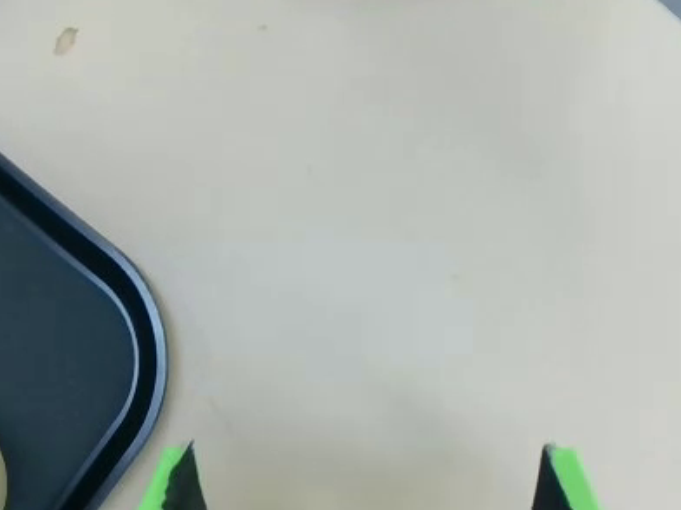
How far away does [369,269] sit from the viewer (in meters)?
0.270

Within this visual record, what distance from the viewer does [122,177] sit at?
0.874ft

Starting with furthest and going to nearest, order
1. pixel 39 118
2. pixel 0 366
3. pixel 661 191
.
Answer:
1. pixel 661 191
2. pixel 39 118
3. pixel 0 366

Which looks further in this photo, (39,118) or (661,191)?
(661,191)

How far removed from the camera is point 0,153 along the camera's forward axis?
262mm

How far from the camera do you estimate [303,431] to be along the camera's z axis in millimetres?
253

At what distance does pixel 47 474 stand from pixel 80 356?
54mm

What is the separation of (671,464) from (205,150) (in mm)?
272

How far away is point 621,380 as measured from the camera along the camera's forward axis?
0.274 m

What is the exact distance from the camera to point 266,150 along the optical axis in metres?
0.276

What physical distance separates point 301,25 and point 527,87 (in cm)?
11.7

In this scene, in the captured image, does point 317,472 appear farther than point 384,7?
No

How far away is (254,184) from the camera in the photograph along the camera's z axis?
10.72 inches

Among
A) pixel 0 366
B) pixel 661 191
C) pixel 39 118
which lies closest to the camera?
pixel 0 366

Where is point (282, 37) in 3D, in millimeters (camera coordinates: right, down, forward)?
(-28, -106, 289)

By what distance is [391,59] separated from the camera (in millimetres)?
293

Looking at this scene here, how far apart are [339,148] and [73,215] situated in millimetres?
121

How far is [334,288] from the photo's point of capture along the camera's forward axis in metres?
0.267

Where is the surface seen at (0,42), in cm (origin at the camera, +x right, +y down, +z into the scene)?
(-17.4, -11.2, 27.4)

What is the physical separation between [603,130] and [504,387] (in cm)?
14.4

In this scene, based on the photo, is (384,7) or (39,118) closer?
(39,118)

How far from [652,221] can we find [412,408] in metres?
0.158

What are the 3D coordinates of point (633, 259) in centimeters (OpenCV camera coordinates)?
(14.6, 0.1, 28.7)
